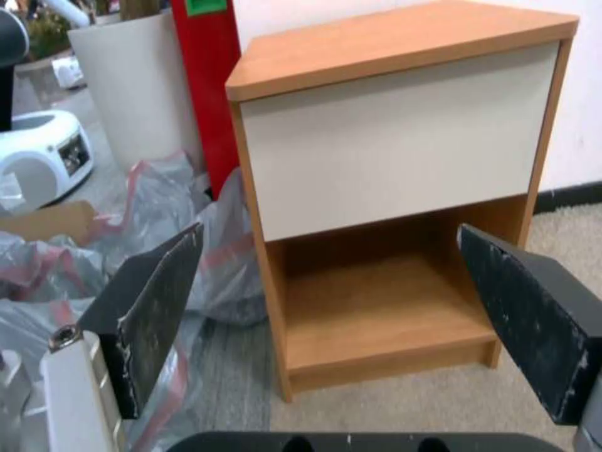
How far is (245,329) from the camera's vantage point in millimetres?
711

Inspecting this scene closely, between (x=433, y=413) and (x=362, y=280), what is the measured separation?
0.229 metres

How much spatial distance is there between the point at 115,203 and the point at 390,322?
3.786 ft

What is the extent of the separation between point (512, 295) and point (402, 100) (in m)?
0.296

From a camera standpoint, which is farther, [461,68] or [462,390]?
[462,390]

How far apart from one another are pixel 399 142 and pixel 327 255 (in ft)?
1.268

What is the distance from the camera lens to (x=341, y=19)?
2.079ft

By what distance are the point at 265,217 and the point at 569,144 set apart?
2.816ft

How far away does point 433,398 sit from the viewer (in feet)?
1.788

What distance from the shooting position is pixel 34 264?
49.6cm

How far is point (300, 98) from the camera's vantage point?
345 mm

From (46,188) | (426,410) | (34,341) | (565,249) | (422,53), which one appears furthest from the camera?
(46,188)

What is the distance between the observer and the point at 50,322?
0.426 metres

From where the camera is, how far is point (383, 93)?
0.348m

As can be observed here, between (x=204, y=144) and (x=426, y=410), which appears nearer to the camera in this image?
(x=426, y=410)

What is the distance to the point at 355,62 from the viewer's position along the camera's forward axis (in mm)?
323

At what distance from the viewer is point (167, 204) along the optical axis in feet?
2.708

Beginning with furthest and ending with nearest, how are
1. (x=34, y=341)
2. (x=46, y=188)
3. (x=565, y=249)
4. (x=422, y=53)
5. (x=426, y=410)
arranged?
(x=46, y=188) > (x=565, y=249) > (x=426, y=410) > (x=34, y=341) > (x=422, y=53)

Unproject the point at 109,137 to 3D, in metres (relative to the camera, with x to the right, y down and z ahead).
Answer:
(-0.603, -0.210, 0.952)

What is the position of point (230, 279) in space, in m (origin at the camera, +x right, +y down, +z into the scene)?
(-0.149, 0.082, 0.643)

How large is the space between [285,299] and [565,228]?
2.532ft

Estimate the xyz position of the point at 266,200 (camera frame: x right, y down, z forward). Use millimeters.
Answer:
(-46, -26, 402)
